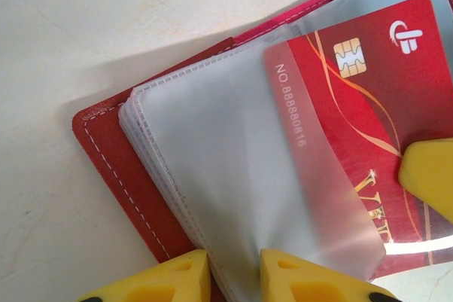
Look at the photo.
Getting the TCP in line with the red credit card at <380, 102> takes 1.8 in to the right and 1.8 in up.
In the wrist view, the vertical jog that puts the tool tip in line with the card holder at <110, 147> is 1.4 in up.
For the fingers to line up with the card holder at <110, 147>, the hand should shift 1.5 in to the left.
Depth-wise, along the approach, the card holder at <110, 147> lies in front of the fingers by 0.4 in.
